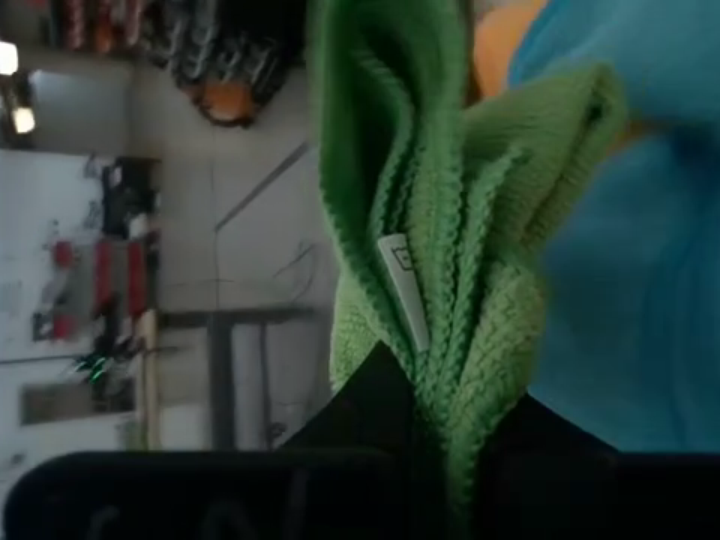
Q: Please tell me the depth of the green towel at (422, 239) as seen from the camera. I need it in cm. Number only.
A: 8.9
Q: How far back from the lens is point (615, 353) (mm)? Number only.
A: 140
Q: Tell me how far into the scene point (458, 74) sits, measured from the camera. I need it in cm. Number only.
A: 9.3
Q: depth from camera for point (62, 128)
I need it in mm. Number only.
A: 3580
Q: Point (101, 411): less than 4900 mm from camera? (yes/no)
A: yes
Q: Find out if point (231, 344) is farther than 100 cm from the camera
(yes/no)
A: yes
